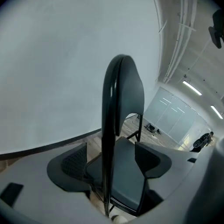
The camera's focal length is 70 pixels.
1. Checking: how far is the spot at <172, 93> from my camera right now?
about 284 cm
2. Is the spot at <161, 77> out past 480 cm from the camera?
no
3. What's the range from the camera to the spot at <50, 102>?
about 29 cm
